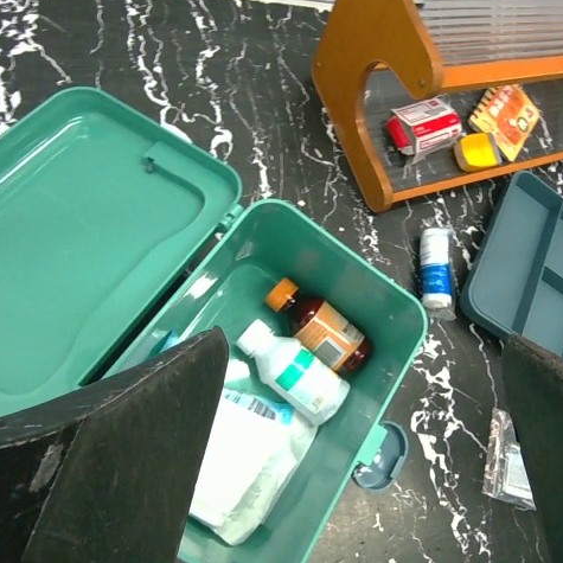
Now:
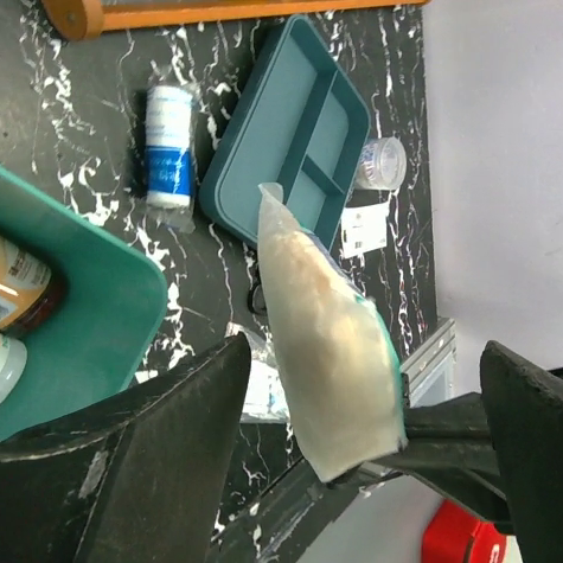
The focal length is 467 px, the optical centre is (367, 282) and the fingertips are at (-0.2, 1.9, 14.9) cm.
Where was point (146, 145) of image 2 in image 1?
[420, 266]
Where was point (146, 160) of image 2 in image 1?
[421, 277]
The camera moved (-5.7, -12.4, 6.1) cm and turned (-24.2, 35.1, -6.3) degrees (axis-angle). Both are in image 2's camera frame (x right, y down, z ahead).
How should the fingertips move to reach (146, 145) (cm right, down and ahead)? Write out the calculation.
Match in image 1: (420, 266)
Lens distortion: small
With the camera's turn undone = (420, 266) rotated by (24.2, -35.1, 6.3) degrees = (110, 16)
Disparity in y = 16 - 145 = -129 px
Pixels from centre = 16 - 282 = -266 px
Depth = (focal length * move down - pixels from centre * move ahead) / disparity = (467 * (-12.4) - (-266) * 6.1) / (-129) = (-5790.8 - (-1622.6)) / (-129) = -4168.2 / (-129) = 32.3 cm
Right of the camera ≈ -15.5 cm
Down from the camera ≈ -9.6 cm
From the fingertips = (right, down, depth) - fingertips = (-15.5, -9.6, 32.3) - (-0.2, 1.9, 14.9) = (-15.3, -11.5, 17.4) cm
If I closed now, would that point be between the fingertips? no
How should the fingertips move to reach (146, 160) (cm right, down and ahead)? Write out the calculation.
Match in image 1: (421, 277)
Lens distortion: small
With the camera's turn undone = (421, 277) rotated by (24.2, -35.1, 6.3) degrees = (111, 32)
Disparity in y = 32 - 160 = -128 px
Pixels from centre = 32 - 282 = -250 px
Depth = (focal length * move down - pixels from centre * move ahead) / disparity = (467 * (-12.4) - (-250) * 6.1) / (-128) = (-5790.8 - (-1525)) / (-128) = -4265.8 / (-128) = 33.3 cm
Right of the camera ≈ -16.0 cm
Down from the camera ≈ -8.8 cm
From the fingertips = (right, down, depth) - fingertips = (-16.0, -8.8, 33.3) - (-0.2, 1.9, 14.9) = (-15.8, -10.7, 18.4) cm
If I closed now, would that point be between the fingertips? no
